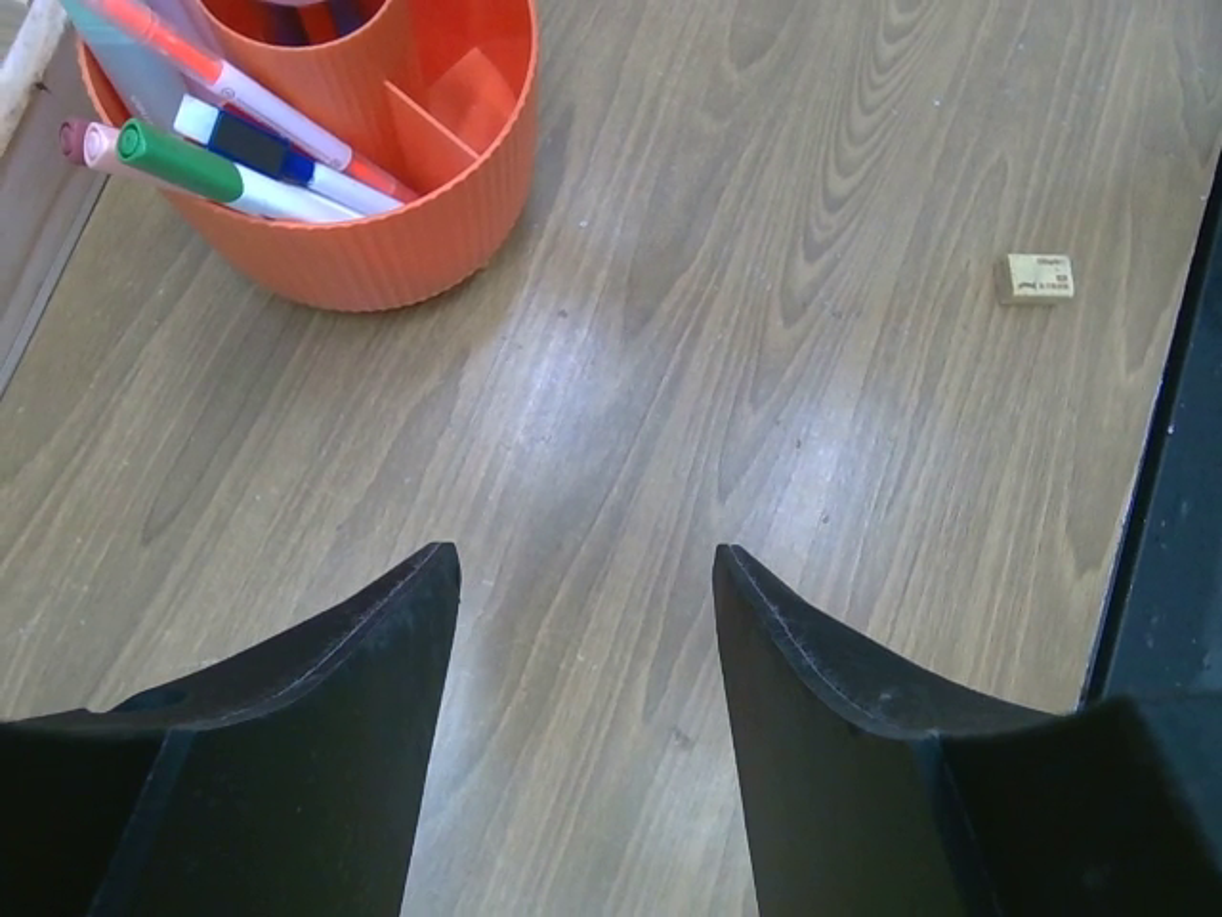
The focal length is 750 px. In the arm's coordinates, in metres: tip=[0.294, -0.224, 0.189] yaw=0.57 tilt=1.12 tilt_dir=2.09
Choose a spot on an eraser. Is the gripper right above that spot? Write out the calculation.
Eraser: at (1028, 277)
Going straight down, the gripper lands at: (561, 611)
Gap right in the picture ≈ 0.224 m
Gap up in the picture ≈ 0.157 m
Picture right, in the arm's axes = (cos(yaw), sin(yaw)) = (cos(0.57), sin(0.57)) = (0.842, 0.540)
Picture up, in the arm's axes = (-sin(yaw), cos(yaw)) = (-0.540, 0.842)
Move = gap right × picture right + gap up × picture up = 0.224 × (0.842, 0.540) + 0.157 × (-0.540, 0.842) = (0.104, 0.253) m
New position = tip + move = (0.294, -0.224) + (0.104, 0.253) = (0.398, 0.029) m
Length of the move = √(0.104² + 0.253²) = 0.274 m
Lined up (within 0.02 m)? 0.274 ≥ 0.02, so no
